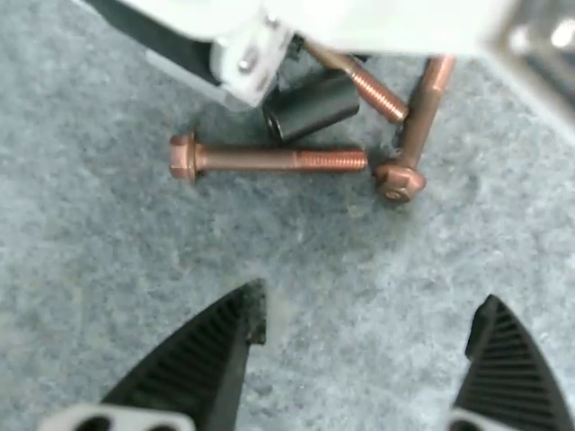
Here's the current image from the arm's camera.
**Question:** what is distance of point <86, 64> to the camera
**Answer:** About 15.6 centimeters

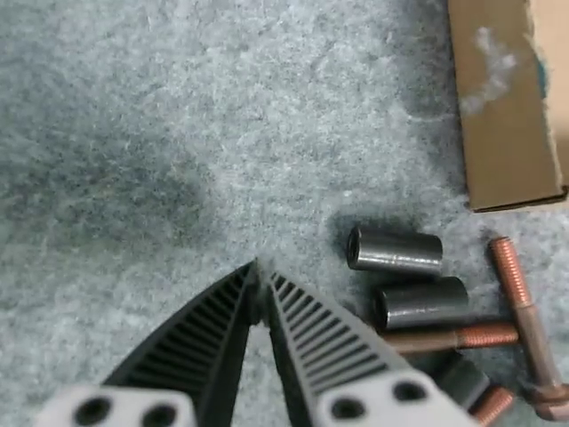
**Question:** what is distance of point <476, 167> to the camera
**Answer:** About 16.5 centimeters

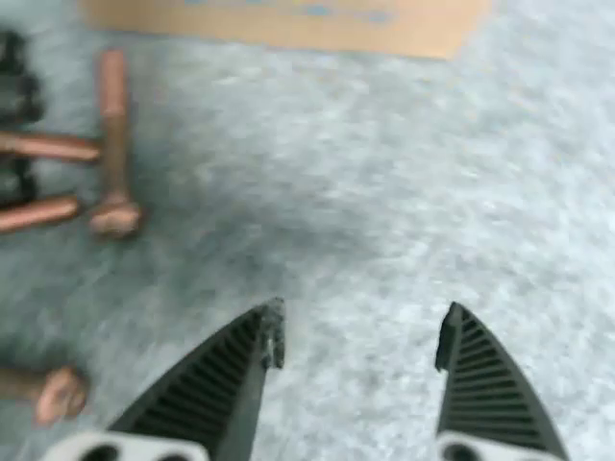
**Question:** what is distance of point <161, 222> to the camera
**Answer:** About 16.7 centimeters

